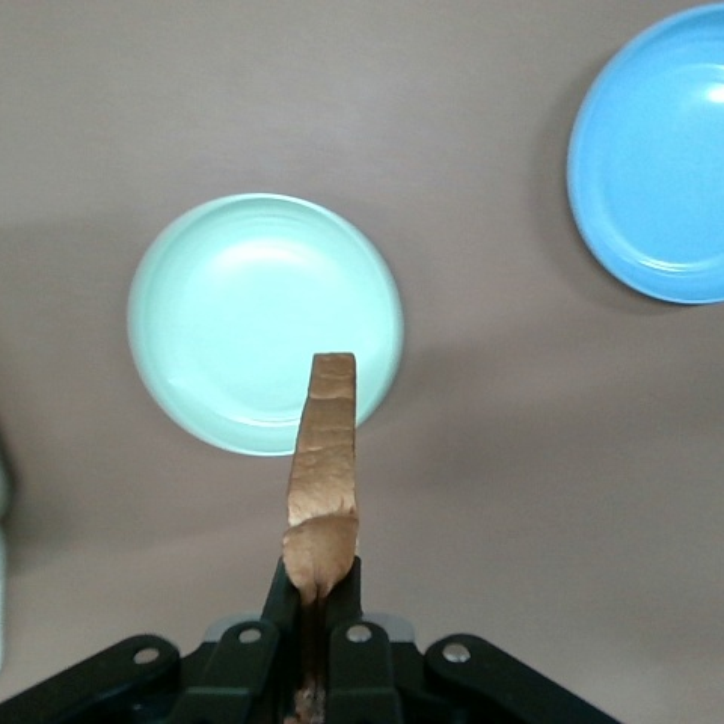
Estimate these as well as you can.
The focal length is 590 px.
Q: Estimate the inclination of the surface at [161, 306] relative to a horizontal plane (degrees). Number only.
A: 27
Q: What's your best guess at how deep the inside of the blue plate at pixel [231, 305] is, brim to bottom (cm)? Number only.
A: 1.6
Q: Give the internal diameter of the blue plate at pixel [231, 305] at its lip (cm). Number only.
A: 18.8
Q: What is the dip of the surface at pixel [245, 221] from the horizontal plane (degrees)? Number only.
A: 23
